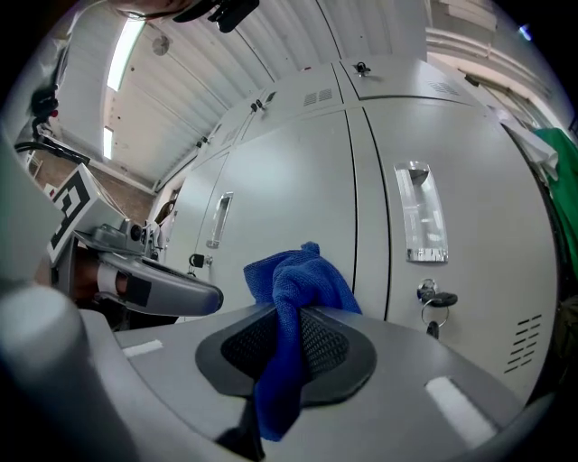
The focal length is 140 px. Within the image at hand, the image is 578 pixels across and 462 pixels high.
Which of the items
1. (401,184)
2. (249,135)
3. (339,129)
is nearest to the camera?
(401,184)

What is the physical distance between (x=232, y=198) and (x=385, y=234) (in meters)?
0.24

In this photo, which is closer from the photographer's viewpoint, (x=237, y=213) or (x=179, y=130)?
(x=237, y=213)

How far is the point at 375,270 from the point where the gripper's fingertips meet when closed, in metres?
0.09

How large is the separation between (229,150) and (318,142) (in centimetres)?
25.9

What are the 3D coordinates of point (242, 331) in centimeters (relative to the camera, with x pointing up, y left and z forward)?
(-5.0, 2.4, 5.8)

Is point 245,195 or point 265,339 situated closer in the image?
point 265,339

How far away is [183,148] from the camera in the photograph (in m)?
1.82

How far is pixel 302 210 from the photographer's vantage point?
0.16 metres

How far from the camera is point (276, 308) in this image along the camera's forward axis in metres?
0.10

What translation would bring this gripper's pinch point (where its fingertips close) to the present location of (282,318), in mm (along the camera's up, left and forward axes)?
(-10, -1, -17)

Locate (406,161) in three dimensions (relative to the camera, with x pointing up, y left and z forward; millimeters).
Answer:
(80, -131, 115)

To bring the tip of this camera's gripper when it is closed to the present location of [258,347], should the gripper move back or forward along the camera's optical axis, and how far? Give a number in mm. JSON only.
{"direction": "back", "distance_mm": 38}

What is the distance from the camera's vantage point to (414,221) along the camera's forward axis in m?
0.10

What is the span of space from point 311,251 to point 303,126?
0.747 ft

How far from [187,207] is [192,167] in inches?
9.14

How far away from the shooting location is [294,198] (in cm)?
17.0

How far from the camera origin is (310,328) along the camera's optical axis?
0.260ft

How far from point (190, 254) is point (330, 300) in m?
0.29

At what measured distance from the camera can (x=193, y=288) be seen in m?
0.09

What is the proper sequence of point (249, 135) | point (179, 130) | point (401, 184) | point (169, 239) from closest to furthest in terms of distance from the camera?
1. point (401, 184)
2. point (249, 135)
3. point (169, 239)
4. point (179, 130)

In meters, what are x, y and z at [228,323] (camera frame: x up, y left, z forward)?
(-0.050, 0.034, 0.063)

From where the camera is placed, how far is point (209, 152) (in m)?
0.40

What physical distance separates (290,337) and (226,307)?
0.418 ft

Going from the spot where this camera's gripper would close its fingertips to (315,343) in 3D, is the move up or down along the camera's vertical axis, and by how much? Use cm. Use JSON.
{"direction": "down", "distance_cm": 1.8}

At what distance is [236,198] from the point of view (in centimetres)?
22.8
